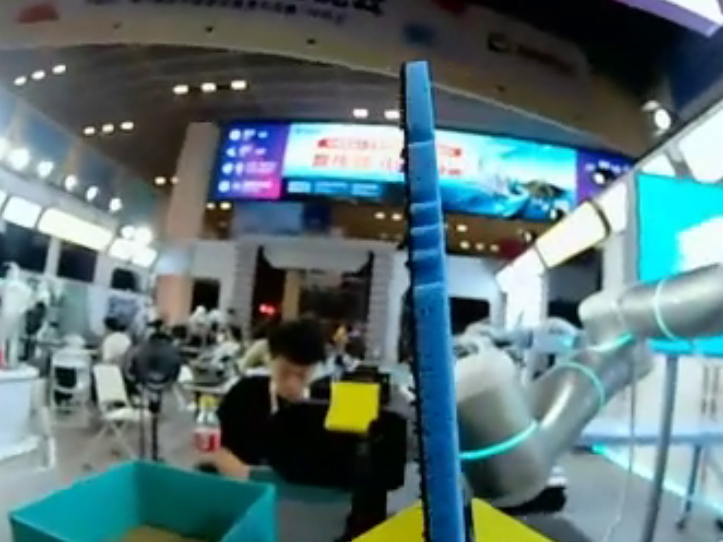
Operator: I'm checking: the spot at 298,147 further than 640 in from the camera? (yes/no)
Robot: No
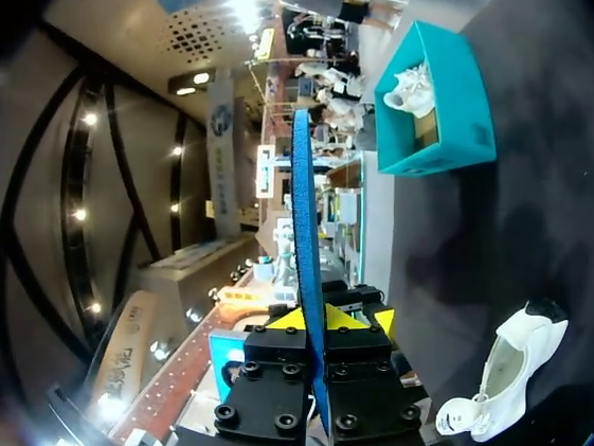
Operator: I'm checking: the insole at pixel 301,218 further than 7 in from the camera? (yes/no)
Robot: No
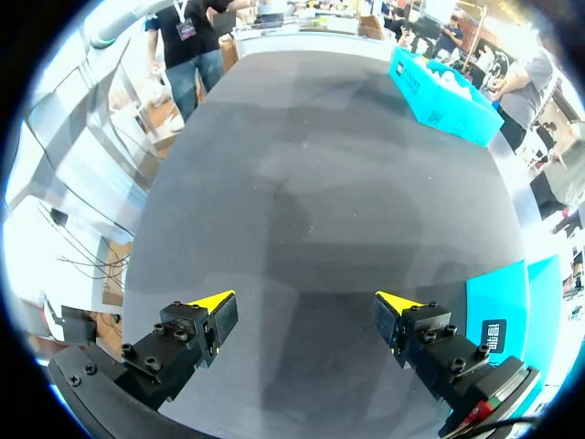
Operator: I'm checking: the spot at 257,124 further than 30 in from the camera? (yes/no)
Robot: No
